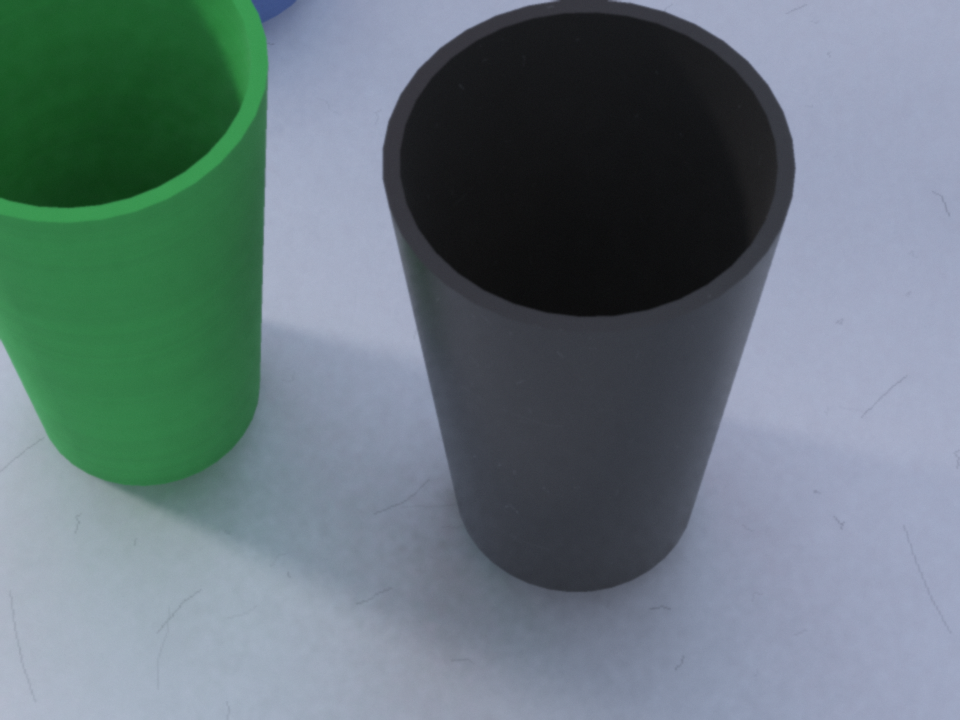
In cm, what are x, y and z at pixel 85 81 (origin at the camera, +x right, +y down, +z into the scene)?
(-7.6, -5.3, 51.6)

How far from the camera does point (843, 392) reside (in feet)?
1.84

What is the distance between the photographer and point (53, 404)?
0.53 meters

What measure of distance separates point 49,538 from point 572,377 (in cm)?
14.2

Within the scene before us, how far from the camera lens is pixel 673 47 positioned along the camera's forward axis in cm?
47.2

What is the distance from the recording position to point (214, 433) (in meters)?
0.54

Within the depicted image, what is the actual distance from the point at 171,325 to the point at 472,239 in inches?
2.32

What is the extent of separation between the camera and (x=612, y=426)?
0.47m

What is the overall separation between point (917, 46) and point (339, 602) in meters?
0.19

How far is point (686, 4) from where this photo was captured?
616 mm

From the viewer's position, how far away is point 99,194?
0.54 meters

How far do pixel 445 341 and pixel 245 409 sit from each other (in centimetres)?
9.6

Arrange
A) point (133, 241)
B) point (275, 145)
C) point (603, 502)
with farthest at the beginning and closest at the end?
1. point (275, 145)
2. point (603, 502)
3. point (133, 241)

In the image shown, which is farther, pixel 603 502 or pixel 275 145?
pixel 275 145

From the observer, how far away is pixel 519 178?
50.2cm

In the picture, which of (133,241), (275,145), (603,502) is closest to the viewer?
(133,241)

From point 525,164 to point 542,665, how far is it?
10.0 cm

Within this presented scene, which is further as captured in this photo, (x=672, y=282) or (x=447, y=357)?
(x=672, y=282)

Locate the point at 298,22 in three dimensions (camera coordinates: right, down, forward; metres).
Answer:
(-0.041, -0.077, 0.614)

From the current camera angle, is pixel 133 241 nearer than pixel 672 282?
Yes

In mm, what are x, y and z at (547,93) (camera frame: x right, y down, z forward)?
(12, -48, 487)

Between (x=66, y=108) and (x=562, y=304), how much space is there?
105mm

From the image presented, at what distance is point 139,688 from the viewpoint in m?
0.53
